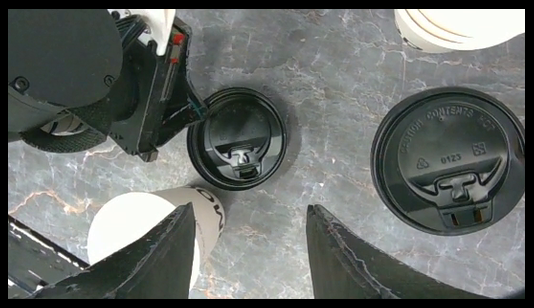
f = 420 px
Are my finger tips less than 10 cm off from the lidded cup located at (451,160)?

nope

